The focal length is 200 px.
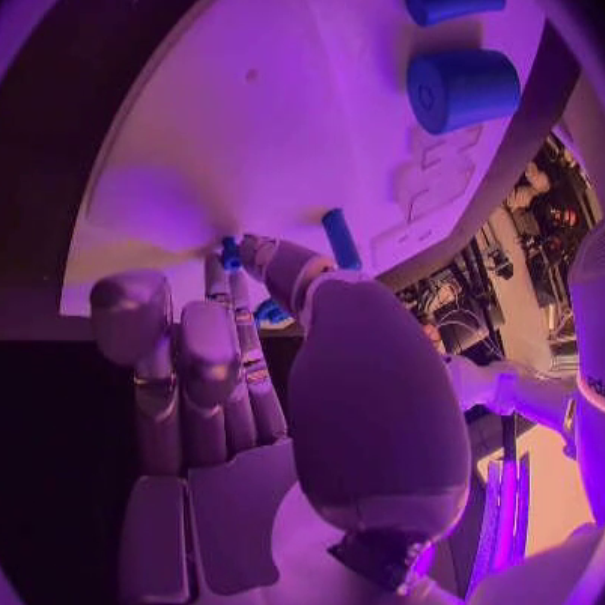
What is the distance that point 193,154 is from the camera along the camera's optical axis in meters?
0.07

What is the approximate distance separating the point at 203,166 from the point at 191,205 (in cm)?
2.0

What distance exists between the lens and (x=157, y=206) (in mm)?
80

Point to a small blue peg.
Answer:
(229, 252)

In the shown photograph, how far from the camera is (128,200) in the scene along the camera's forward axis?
6.7 cm

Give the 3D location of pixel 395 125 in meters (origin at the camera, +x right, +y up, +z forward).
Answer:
(0.057, 0.088, 0.101)

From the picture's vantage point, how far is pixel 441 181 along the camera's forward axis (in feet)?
0.45

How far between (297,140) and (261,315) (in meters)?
0.20

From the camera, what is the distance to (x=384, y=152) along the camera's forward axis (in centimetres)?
11.8

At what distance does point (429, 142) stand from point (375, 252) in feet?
0.49

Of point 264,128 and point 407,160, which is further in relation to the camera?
point 407,160

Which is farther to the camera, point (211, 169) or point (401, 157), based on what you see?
point (401, 157)

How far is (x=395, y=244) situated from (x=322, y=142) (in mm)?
190

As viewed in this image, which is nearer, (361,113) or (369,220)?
(361,113)

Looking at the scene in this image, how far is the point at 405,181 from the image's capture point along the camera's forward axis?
5.67 inches

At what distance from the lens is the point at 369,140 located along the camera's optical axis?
4.19 inches

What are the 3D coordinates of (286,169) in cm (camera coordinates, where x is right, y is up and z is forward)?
(-0.8, 5.9, 10.2)

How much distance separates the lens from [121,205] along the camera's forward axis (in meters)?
0.07
